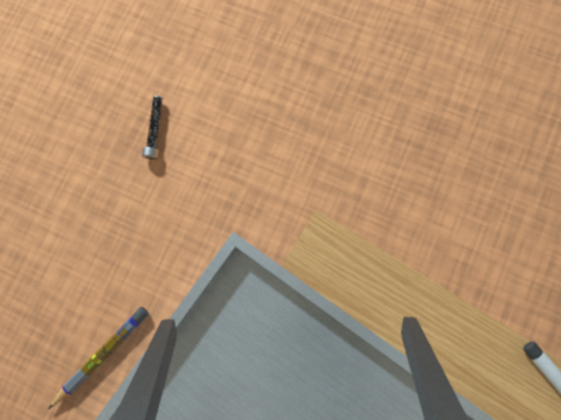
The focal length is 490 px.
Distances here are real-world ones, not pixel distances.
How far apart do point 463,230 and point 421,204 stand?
0.035 meters

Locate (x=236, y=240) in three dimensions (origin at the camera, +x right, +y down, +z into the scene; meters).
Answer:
(-0.031, 0.022, 0.343)

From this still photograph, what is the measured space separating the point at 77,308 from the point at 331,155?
220mm

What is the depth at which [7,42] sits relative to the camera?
411 mm

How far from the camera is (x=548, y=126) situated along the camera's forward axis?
0.355 m

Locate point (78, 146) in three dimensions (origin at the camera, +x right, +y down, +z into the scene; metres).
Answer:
(-0.159, -0.050, 0.387)

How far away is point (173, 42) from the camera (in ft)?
1.301

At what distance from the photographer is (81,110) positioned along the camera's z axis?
393mm

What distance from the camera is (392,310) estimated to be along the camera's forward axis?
0.340 m

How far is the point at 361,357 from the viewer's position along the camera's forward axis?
1.094ft

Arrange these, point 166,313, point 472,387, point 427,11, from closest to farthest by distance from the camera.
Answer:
point 472,387
point 166,313
point 427,11

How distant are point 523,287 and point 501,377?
0.063 meters

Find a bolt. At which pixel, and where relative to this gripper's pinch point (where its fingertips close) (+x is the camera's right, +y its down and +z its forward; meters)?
[153, 131], offset (-0.099, -0.092, 0.241)

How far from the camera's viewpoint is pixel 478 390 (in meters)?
0.325

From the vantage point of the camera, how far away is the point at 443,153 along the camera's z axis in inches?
14.11

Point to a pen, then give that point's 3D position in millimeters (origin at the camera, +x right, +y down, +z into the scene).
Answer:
(560, 382), at (182, 112, 312)

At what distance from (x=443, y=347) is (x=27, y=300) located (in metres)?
0.305

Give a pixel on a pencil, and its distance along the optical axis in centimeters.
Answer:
[101,355], 34.6 centimeters

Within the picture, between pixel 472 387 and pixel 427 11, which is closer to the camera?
pixel 472 387
